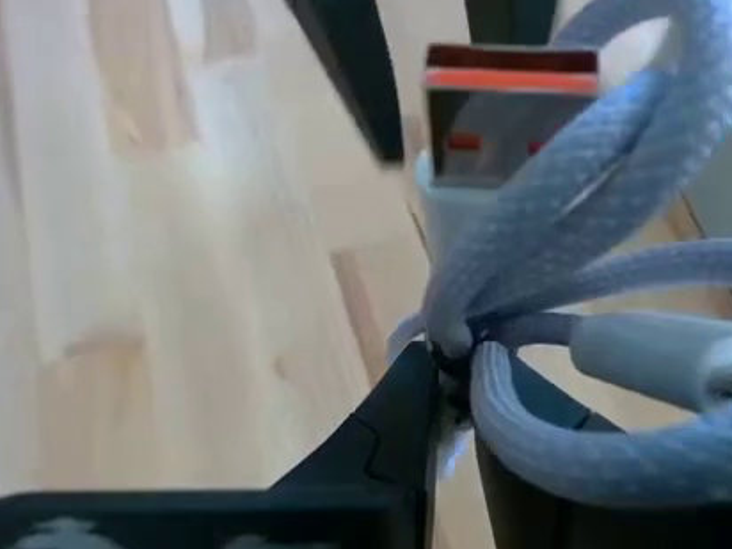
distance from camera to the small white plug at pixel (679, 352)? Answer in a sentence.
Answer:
The image puts the small white plug at pixel (679, 352) at a depth of 81mm.
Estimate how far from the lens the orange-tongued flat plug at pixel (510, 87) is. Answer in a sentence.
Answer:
Looking through the camera, the orange-tongued flat plug at pixel (510, 87) is about 84mm away.
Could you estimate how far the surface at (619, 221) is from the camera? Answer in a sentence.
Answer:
The depth of the surface at (619, 221) is 79mm.
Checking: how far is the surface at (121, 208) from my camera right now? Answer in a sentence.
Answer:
Relative to the camera, the surface at (121, 208) sits at a depth of 285mm.
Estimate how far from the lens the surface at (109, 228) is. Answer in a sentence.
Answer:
From the lens, the surface at (109, 228) is about 281mm away.
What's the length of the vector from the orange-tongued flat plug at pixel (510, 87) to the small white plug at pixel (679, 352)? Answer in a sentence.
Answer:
The straight-line distance between the orange-tongued flat plug at pixel (510, 87) and the small white plug at pixel (679, 352) is 46mm.
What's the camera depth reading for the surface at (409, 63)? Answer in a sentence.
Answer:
The camera sees the surface at (409, 63) at a depth of 318mm.
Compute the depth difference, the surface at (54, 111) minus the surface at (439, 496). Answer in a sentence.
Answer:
Subtracting the depth of the surface at (439, 496) from that of the surface at (54, 111) gives 77mm.
